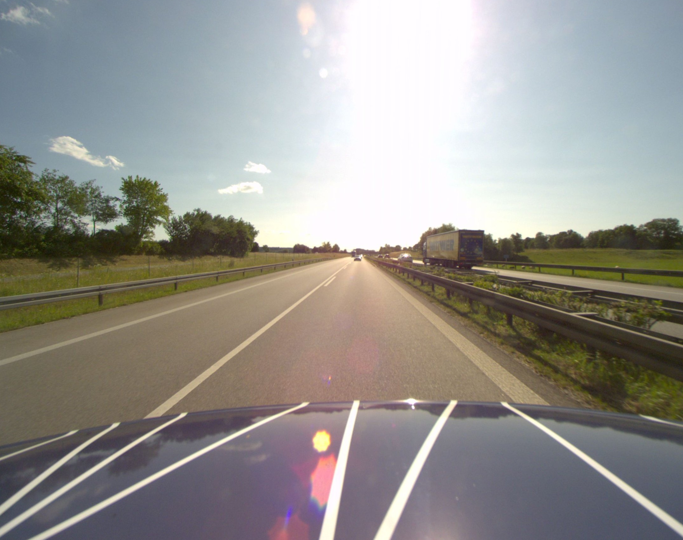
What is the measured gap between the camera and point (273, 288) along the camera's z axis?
50.3 feet

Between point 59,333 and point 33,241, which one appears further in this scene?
point 33,241

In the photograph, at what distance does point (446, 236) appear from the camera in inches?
1275

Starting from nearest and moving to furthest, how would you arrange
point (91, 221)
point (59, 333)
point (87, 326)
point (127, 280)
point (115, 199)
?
point (59, 333) → point (87, 326) → point (127, 280) → point (91, 221) → point (115, 199)

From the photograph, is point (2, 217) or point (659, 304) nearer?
point (659, 304)

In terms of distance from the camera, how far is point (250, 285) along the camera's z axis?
56.0 ft

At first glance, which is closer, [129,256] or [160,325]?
[160,325]

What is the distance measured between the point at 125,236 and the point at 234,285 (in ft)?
129

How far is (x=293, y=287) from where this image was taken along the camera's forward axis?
15078 millimetres

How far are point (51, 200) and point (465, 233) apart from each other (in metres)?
42.9

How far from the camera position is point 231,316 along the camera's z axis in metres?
8.32

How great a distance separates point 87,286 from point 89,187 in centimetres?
3197

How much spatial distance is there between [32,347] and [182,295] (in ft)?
25.2

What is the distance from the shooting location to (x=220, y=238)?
238 ft

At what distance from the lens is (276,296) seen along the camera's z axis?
12.1 metres

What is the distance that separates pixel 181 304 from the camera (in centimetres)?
1109

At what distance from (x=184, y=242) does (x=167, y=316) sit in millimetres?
55313

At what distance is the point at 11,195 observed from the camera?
31215 millimetres

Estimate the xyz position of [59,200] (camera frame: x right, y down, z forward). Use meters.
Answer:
(-32.57, -8.09, 34.98)

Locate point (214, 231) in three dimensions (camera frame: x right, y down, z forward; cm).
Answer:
(-2767, -844, 6462)

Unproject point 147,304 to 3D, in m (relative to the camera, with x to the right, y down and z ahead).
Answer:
(-7.38, 1.30, 11.54)

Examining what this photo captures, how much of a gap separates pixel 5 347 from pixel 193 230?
58974 mm

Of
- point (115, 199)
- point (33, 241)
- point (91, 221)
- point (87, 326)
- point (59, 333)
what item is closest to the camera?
point (59, 333)
